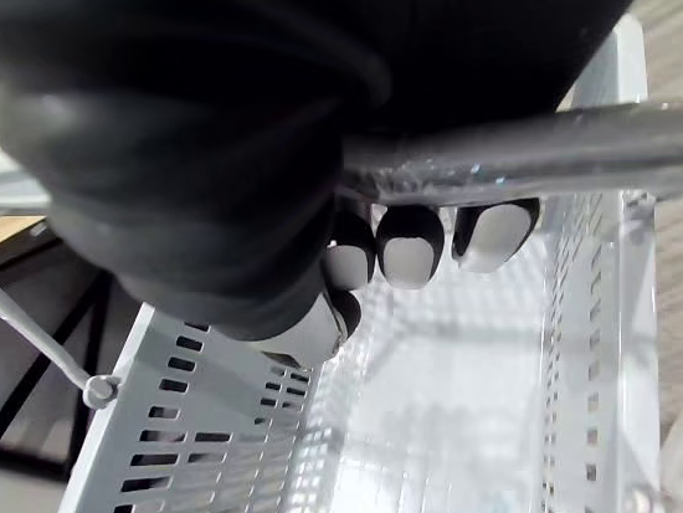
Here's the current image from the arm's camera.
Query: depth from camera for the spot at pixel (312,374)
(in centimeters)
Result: It's 36.8 centimeters away.
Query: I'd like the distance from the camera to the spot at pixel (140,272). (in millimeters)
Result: 59 millimeters.
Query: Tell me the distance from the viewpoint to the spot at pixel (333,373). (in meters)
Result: I'd say 0.367 meters.
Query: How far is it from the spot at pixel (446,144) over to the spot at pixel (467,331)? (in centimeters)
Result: It's about 30.6 centimeters.
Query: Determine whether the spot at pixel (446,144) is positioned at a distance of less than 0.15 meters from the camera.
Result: yes
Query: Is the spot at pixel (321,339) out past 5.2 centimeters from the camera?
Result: yes
